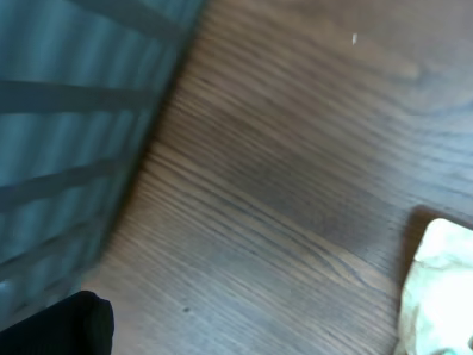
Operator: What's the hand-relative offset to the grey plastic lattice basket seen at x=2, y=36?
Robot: Left by 10.2 cm, up by 5.8 cm and forward by 7.3 cm
